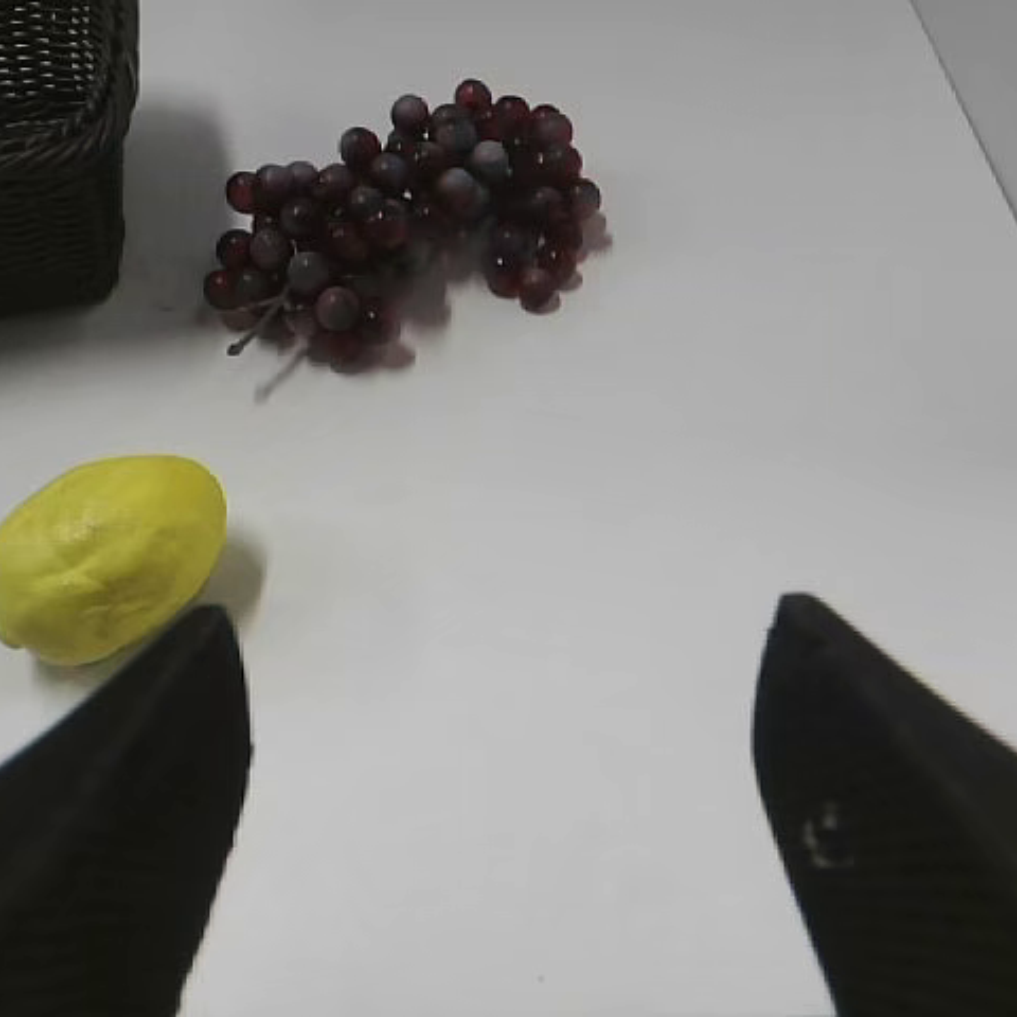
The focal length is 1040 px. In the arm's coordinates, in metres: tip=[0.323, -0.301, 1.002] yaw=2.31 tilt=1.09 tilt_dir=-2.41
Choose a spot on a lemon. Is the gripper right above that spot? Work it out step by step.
Lemon: pixel (100, 558)
Where the gripper would land: below the image
Offset right in the image ~ -0.127 m
Offset up in the image ~ 0.137 m
Image right, in the arm's axes = (cos(yaw), sin(yaw)) = (cos(2.31), sin(2.31)) = (-0.674, 0.739)
Image up, in the arm's axes = (-sin(yaw), cos(yaw)) = (-0.739, -0.674)
Move = offset right * image right + offset up * image up = -0.127 * (-0.674, 0.739) + 0.137 * (-0.739, -0.674) = (-0.016, -0.186) m
New position = tip + move = (0.323, -0.301) + (-0.016, -0.186) = (0.307, -0.487) m
Distance to move = sqrt((-0.016)**2 + (-0.186)**2) = 0.187 m
Lined up (within 0.02 m)? 0.187 >= 0.02, so no
